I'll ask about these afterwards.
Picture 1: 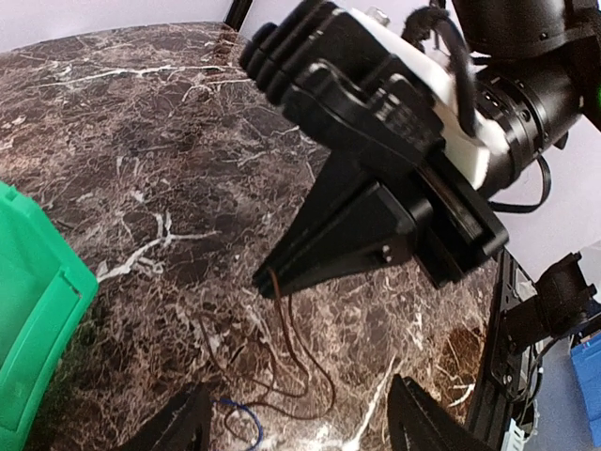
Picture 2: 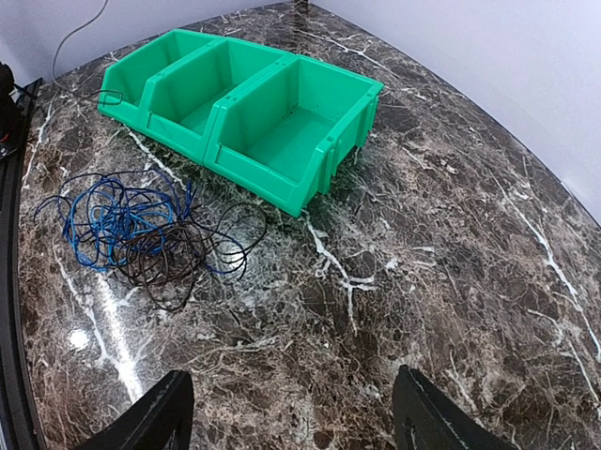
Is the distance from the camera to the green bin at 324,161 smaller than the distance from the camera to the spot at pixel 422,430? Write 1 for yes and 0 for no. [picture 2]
0

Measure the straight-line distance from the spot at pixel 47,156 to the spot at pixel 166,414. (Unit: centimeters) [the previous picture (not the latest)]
approx. 26.9 cm

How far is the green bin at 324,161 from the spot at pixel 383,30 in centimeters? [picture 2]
approx. 50.3 cm

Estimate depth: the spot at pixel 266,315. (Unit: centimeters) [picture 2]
approx. 26.9 cm

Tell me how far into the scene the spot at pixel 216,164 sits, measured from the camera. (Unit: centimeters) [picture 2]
approx. 31.9 cm

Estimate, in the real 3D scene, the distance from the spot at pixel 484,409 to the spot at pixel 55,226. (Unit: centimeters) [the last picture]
approx. 49.3 cm

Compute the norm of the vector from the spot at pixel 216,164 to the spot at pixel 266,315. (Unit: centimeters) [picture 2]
approx. 15.8 cm

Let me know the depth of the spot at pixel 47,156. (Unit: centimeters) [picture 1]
approx. 22.6 cm

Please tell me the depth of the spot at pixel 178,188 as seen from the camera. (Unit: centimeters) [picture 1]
approx. 27.5 cm

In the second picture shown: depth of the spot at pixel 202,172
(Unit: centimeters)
approx. 36.0 cm

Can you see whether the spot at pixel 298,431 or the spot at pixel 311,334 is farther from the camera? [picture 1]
the spot at pixel 311,334

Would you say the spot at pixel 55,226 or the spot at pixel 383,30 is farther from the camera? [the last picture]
the spot at pixel 383,30

